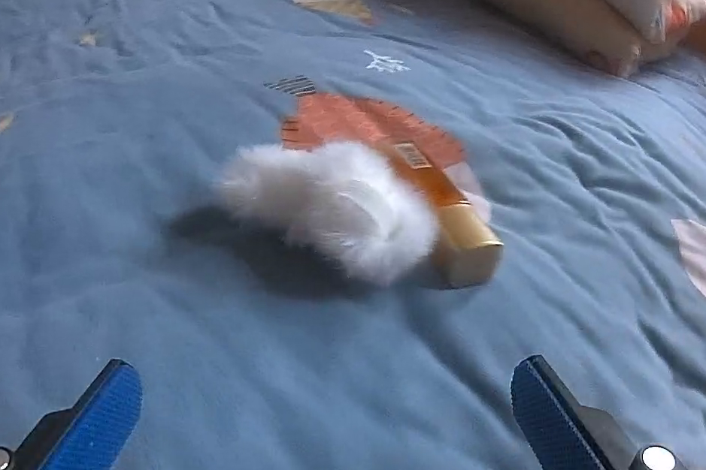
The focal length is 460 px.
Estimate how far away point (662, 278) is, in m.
0.28
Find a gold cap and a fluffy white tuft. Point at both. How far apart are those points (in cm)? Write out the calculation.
Gold cap: at (468, 249), depth ~ 22.7 cm
Fluffy white tuft: at (338, 198), depth ~ 22.3 cm
Offset in the image plane ~ 7.0 cm
Depth offset = 22.7 - 22.3 = 0.4 cm
Straight-line distance = sqrt(offset in the image plane**2 + depth offset**2) = sqrt(7.0**2 + 0.4**2) = 7.0 cm
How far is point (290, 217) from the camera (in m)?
0.23
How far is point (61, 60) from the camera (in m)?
0.41
